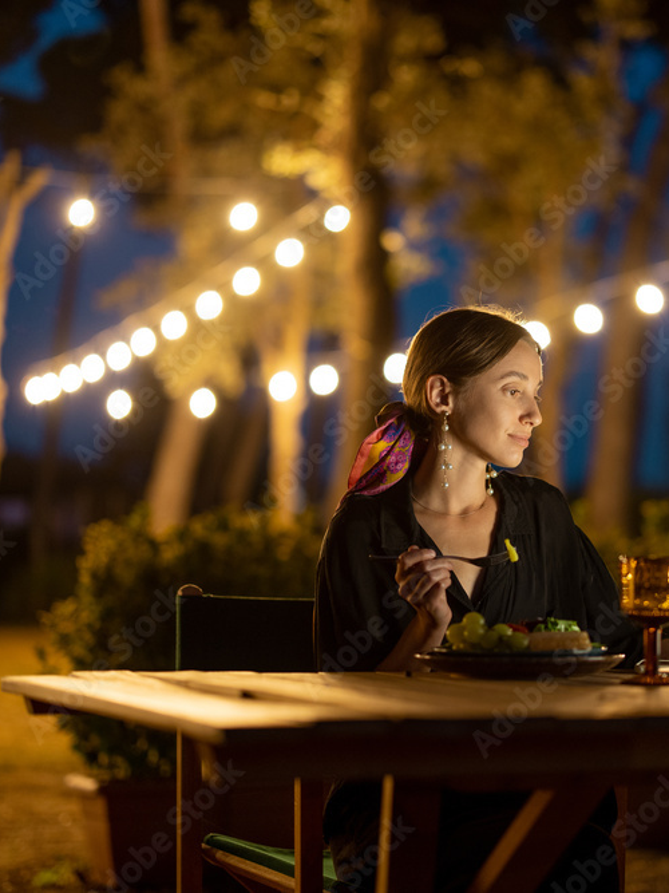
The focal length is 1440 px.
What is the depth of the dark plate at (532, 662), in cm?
256.1
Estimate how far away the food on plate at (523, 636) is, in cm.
258.2
